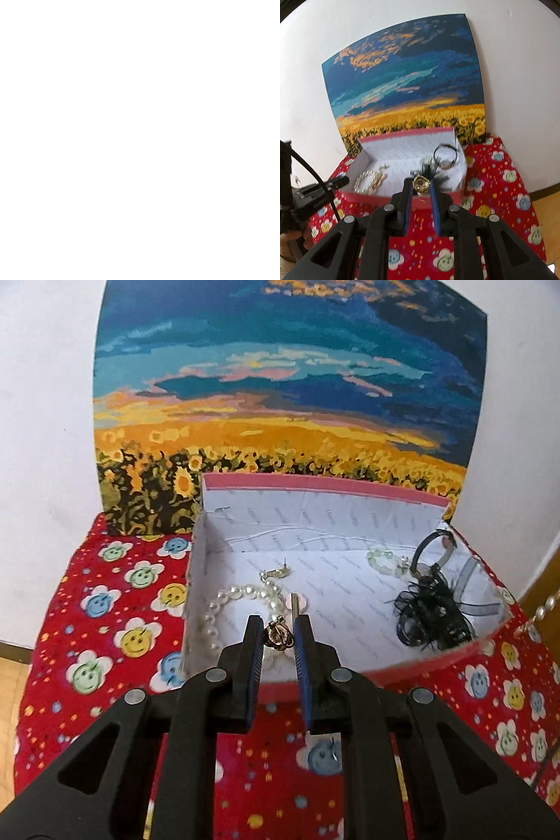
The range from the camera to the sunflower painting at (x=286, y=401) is 23.5 centimeters.
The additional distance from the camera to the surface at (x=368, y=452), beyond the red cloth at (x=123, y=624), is 9.0 centimeters.
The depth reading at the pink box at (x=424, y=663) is 15.4 centimeters.
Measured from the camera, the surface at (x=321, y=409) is 24.5 centimeters away.
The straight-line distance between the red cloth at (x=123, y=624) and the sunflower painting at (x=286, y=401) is 26.0 centimeters.
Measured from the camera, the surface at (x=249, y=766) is 12.9 centimeters away.
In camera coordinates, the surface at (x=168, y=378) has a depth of 19.8 centimeters.
